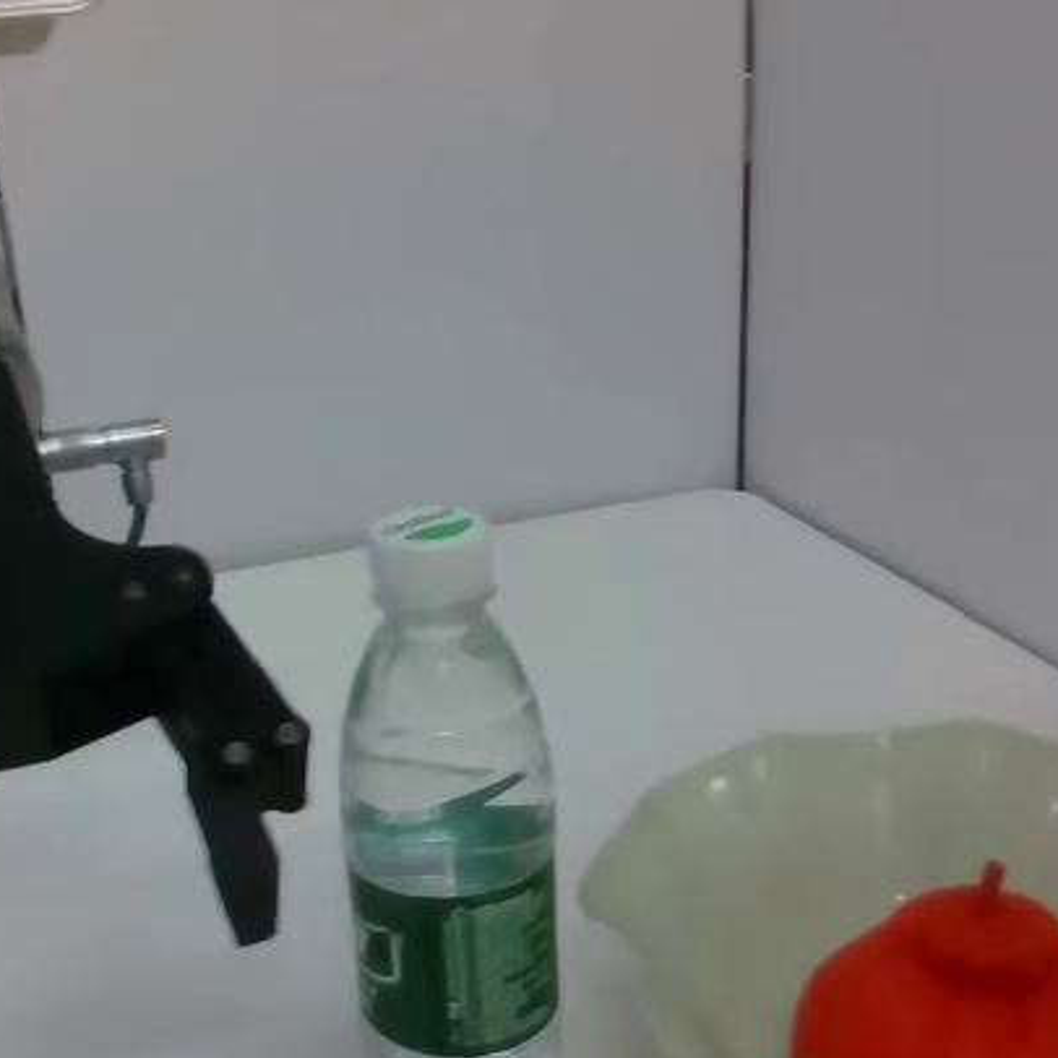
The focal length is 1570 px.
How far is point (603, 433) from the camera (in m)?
0.903
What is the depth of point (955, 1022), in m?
0.404
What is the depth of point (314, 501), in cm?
88.3
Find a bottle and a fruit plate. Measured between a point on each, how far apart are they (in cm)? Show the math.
Bottle: at (449, 827), depth ≈ 41.7 cm
Fruit plate: at (757, 861), depth ≈ 52.5 cm
Difference in the image plane ≈ 11.4 cm
Depth difference = 52.5 - 41.7 = 10.8 cm
Distance = √(difference in the image plane² + depth difference²) = √(11.4² + 10.8²) = 15.7 cm
